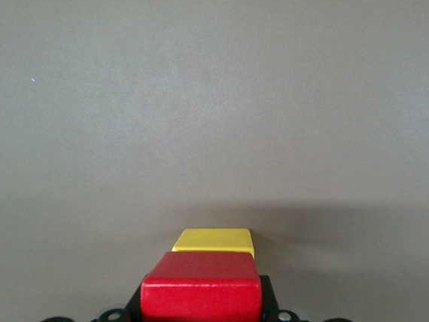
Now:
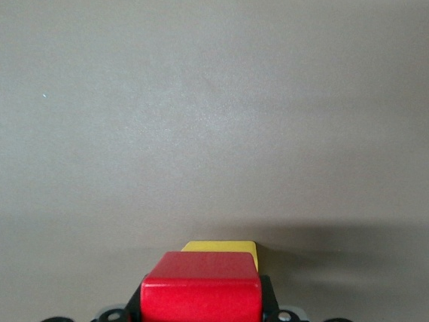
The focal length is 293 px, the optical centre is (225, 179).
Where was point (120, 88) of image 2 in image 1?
[114, 74]
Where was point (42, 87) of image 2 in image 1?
[31, 70]
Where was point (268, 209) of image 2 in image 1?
[262, 197]
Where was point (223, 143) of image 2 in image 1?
[219, 132]
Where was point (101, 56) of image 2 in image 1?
[93, 40]
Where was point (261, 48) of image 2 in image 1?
[258, 37]
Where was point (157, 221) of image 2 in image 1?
[153, 209]
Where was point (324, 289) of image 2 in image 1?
[314, 274]
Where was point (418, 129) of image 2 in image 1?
[406, 121]
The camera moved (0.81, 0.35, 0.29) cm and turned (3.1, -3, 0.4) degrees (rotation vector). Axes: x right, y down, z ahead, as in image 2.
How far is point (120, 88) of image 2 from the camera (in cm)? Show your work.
Match in image 1: (114, 74)
Lens distortion: small
Corrected for the turn = (114, 74) rotated by (-3.1, 3, -0.4) degrees = (132, 94)
Disparity in x = 132 - 120 = 12 px
Pixels from centre = 132 - 225 = -93 px
Depth = (focal length · move right - pixels from centre · move ahead) / disparity = (293 · 0.81 - (-93) · 0.29) / 12 = (237.33 - (-26.97)) / 12 = 264.3 / 12 = 22.0 cm
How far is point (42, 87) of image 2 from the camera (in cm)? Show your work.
Match in image 1: (31, 70)
Lens distortion: small
Corrected for the turn = (31, 70) rotated by (-3.1, 3, -0.4) degrees = (55, 92)
Disparity in x = 55 - 42 = 13 px
Pixels from centre = 55 - 225 = -170 px
Depth = (focal length · move right - pixels from centre · move ahead) / disparity = (293 · 0.81 - (-170) · 0.29) / 13 = (237.33 - (-49.3)) / 13 = 286.63 / 13 = 22.0 cm
